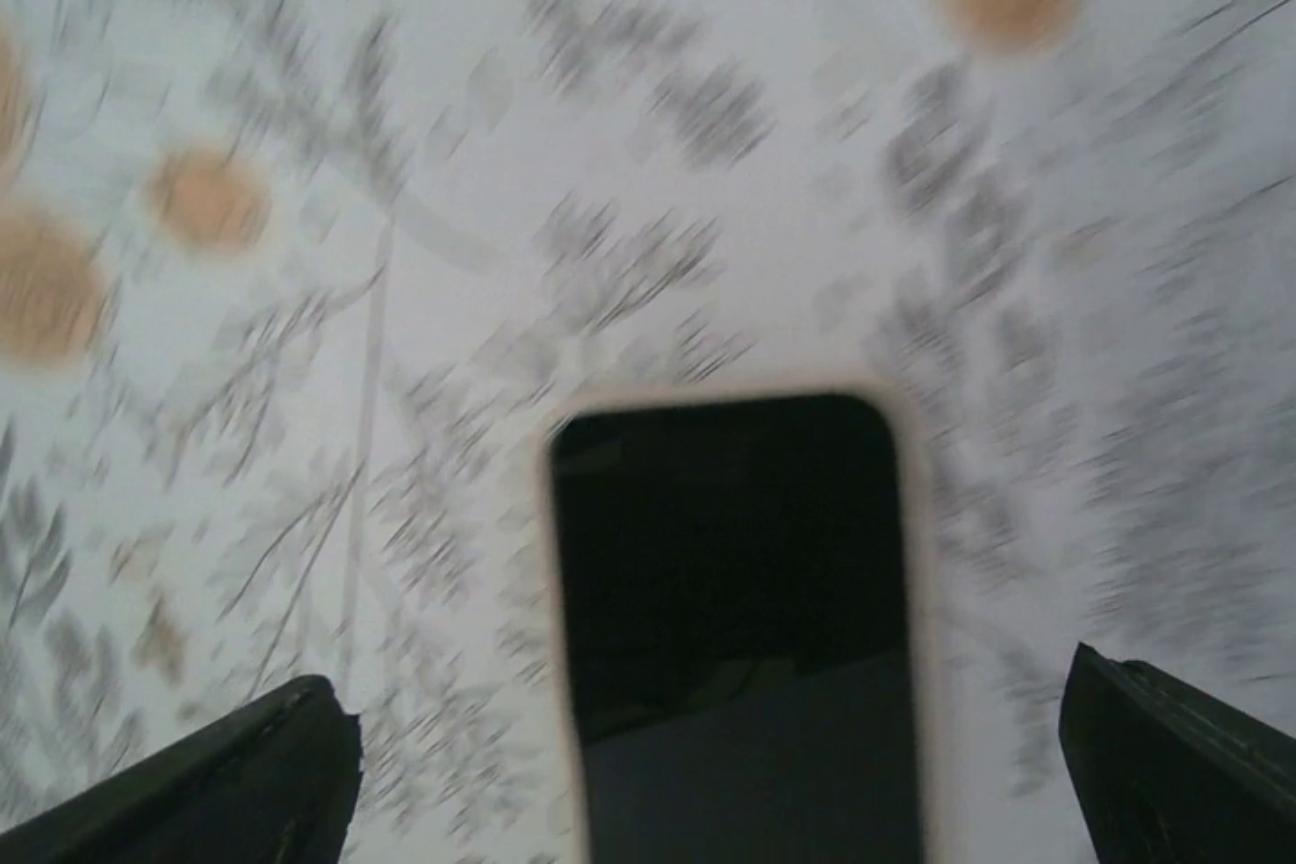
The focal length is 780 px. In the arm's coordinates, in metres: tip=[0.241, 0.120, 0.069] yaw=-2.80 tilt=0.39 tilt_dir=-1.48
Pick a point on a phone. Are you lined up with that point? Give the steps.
Phone: pixel (751, 665)
Going straight down, the gripper lands at: (697, 582)
Gap right in the picture: about 0.011 m
Gap up in the picture: about -0.018 m
Picture right, in the arm's axes = (cos(yaw), sin(yaw)) = (cos(-2.80), sin(-2.80)) = (-0.942, -0.335)
Picture up, in the arm's axes = (-sin(yaw), cos(yaw)) = (0.335, -0.942)
Move = gap right * picture right + gap up * picture up = 0.011 * (-0.942, -0.335) + (-0.018) * (0.335, -0.942) = (-0.016, 0.013) m
Goal = tip + move = (0.241, 0.120) + (-0.016, 0.013) = (0.225, 0.133) m
Distance to move = sqrt((-0.016)^2 + 0.013^2) = 0.021 m
Lined up (within 0.02 m)? 0.021 >= 0.02, so no
